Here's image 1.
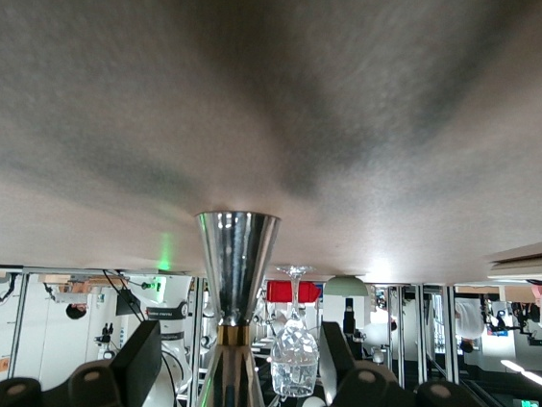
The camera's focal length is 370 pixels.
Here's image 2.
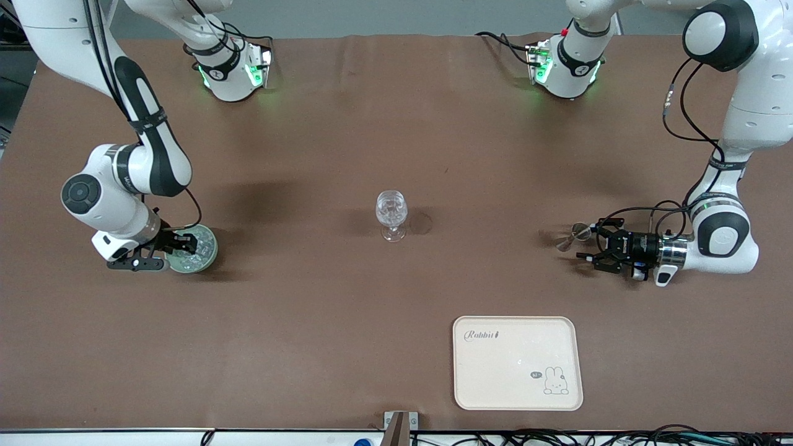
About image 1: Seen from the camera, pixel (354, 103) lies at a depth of 6 centimeters.
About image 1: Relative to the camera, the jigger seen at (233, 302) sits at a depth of 17 centimeters.
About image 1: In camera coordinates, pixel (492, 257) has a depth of 34 centimeters.
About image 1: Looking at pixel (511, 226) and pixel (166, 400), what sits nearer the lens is pixel (511, 226).
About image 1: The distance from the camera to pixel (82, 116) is 7 centimeters.
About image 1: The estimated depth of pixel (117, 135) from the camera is 8 centimeters.
